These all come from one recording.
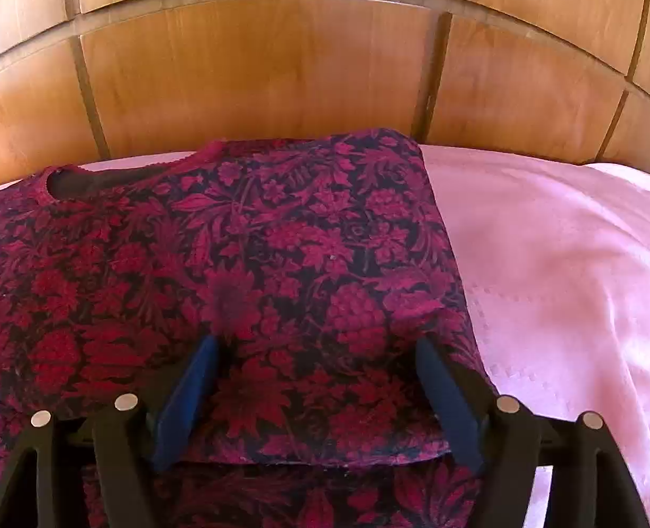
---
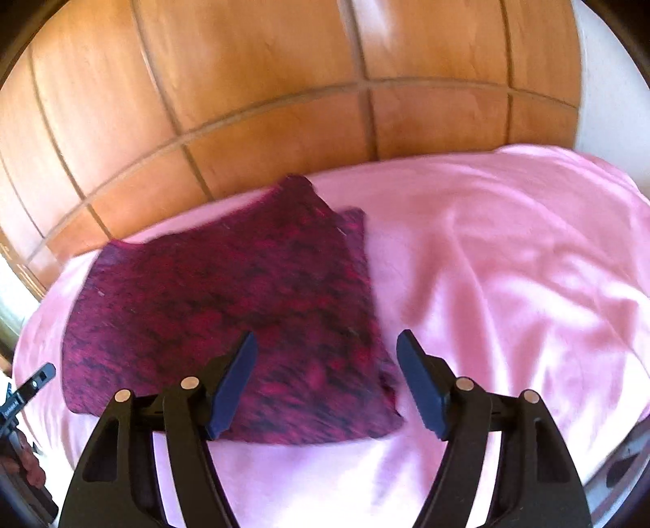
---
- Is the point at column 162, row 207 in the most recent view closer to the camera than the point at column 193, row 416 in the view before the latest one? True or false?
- False
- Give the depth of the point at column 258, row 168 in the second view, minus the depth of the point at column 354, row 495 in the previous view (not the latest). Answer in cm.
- 40.7 centimetres
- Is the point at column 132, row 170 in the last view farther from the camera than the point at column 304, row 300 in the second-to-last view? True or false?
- True
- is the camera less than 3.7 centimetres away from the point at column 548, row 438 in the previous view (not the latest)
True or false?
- False
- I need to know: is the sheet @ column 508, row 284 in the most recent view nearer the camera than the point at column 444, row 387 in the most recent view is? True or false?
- False
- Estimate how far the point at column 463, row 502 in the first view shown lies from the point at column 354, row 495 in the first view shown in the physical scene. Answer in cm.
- Approx. 4.2 centimetres
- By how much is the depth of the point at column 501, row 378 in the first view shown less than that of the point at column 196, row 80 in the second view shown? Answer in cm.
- 17.2 centimetres
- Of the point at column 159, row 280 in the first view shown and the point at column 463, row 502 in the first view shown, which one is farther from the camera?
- The point at column 159, row 280 in the first view shown
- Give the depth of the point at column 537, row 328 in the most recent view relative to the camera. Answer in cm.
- Approx. 19.3 centimetres
